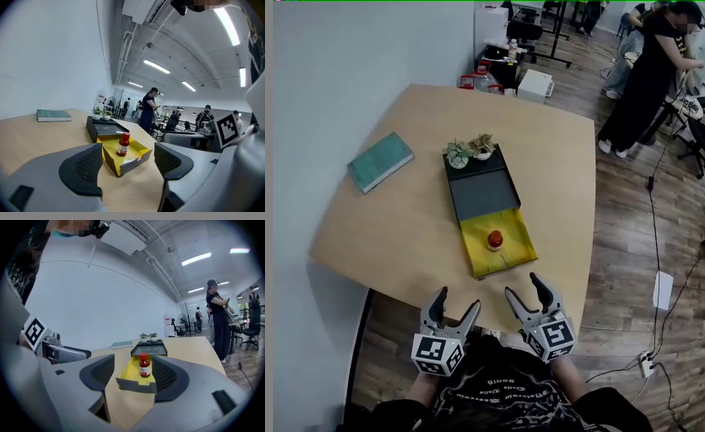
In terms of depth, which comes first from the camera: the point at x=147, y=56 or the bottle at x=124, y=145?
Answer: The bottle at x=124, y=145 is the nearer one.
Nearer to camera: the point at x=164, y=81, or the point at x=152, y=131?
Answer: The point at x=152, y=131 is closer to the camera.
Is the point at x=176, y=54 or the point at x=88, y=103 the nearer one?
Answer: Looks like the point at x=88, y=103.
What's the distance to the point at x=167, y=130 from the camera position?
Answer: 2.79 metres, roughly.
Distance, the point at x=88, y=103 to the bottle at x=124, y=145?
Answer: Around 1.72 metres, point to point.
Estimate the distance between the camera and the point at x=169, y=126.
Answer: Maybe 2.74 metres.
